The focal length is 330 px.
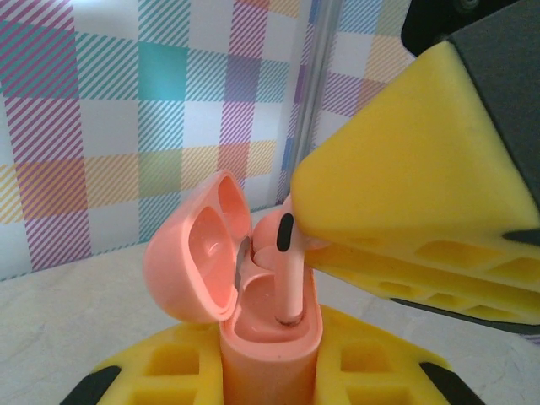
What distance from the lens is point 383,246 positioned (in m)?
0.06

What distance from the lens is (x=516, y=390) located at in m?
0.44

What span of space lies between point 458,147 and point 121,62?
552mm

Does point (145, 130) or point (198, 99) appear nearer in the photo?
point (145, 130)

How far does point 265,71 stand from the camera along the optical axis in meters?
0.71

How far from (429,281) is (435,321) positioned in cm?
55.6

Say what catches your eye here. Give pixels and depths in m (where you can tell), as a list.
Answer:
- lid [198, 253]
- charging case [270, 325]: 0.068 m

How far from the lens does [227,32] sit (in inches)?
23.89

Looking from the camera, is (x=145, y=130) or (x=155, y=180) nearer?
(x=145, y=130)

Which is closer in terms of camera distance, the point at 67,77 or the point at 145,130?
the point at 67,77

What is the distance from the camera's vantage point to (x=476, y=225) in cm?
4.6

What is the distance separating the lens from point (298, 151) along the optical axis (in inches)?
33.75

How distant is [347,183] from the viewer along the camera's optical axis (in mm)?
61

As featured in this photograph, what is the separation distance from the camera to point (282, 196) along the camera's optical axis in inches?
36.38

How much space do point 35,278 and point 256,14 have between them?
59.6 centimetres

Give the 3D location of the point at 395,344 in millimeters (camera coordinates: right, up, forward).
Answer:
(26, -29, 67)

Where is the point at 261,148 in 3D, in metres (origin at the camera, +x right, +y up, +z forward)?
(-0.008, 0.132, 0.790)
